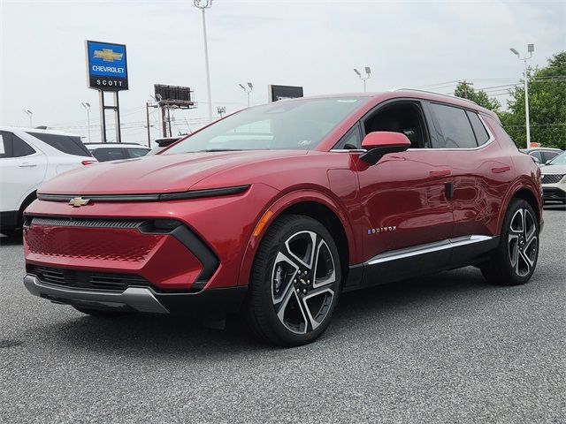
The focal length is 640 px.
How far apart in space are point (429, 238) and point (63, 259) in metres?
2.50

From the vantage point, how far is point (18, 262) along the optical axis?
7.48m

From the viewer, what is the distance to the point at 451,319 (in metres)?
4.37

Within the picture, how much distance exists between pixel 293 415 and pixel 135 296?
3.50ft

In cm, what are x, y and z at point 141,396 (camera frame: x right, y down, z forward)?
(-65, 84, 293)

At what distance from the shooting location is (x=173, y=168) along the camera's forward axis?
3604 millimetres

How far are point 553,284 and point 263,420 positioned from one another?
3.84 meters

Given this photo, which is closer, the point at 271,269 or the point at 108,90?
the point at 271,269

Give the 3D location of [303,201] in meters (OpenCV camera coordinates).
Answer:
(0.12, -0.06, 3.74)

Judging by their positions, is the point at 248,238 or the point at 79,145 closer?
the point at 248,238

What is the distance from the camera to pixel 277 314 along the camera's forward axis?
353 cm

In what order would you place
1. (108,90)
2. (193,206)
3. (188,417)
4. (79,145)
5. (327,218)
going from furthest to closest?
1. (108,90)
2. (79,145)
3. (327,218)
4. (193,206)
5. (188,417)

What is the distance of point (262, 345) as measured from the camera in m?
3.68

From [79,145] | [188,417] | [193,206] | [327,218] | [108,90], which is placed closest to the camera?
[188,417]

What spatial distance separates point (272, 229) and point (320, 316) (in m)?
0.64

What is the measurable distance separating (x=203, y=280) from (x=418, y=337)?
4.64 ft

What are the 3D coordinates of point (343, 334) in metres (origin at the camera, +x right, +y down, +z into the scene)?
(0.37, 0.76, 3.97)

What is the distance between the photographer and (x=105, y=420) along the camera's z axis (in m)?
2.66

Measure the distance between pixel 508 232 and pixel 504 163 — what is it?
597mm

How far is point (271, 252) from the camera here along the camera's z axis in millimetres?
3502

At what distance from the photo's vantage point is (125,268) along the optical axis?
10.8ft

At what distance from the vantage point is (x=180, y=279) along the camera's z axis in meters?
3.26

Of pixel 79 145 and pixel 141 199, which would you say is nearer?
pixel 141 199
